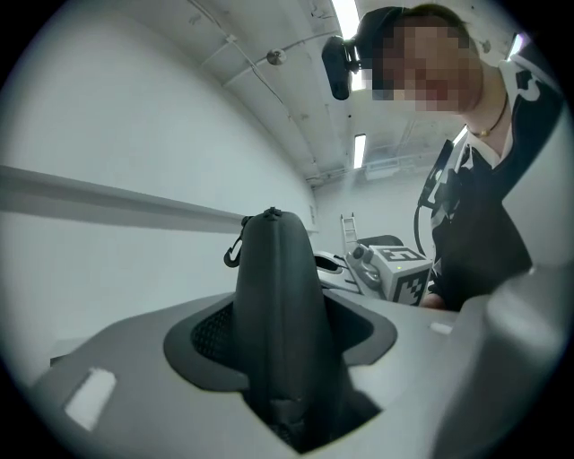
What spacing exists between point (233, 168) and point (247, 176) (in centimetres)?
20.4

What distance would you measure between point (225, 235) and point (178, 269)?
492 millimetres

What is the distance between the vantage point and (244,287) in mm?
85

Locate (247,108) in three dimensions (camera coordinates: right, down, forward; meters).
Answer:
(-0.537, -1.716, 1.511)

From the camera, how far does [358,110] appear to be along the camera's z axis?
1.610 metres

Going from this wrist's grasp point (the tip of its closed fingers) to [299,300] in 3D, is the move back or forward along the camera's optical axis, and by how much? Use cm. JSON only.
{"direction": "back", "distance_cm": 3.2}

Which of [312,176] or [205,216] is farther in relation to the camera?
[312,176]

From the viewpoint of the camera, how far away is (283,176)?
2.186 meters

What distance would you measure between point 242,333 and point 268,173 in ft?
6.197

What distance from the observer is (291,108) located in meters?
1.624

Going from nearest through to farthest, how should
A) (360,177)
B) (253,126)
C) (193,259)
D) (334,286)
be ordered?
(334,286) → (193,259) → (253,126) → (360,177)

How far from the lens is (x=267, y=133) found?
76.95 inches

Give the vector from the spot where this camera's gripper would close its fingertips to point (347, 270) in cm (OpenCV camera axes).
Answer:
(7.6, 0.3, 5.9)

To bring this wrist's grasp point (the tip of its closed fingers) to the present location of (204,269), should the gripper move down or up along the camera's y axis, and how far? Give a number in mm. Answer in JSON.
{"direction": "down", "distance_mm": 252}

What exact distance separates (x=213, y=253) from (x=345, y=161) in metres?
3.456

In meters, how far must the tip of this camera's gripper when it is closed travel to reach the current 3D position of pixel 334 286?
0.052

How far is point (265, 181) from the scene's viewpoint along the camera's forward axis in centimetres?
164.6

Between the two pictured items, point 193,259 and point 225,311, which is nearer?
point 225,311

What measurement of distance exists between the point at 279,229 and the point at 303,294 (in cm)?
4.9

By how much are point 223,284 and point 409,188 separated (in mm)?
4560

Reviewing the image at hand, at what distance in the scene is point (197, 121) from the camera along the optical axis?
81.7 cm

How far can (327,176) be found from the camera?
354.0 centimetres

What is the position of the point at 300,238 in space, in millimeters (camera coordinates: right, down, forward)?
(12, 7, 105)

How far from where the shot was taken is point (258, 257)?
9.4cm

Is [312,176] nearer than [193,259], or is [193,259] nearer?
[193,259]

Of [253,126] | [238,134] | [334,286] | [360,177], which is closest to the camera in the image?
[334,286]

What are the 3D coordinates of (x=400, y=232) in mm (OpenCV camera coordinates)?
(3022, 105, 2926)
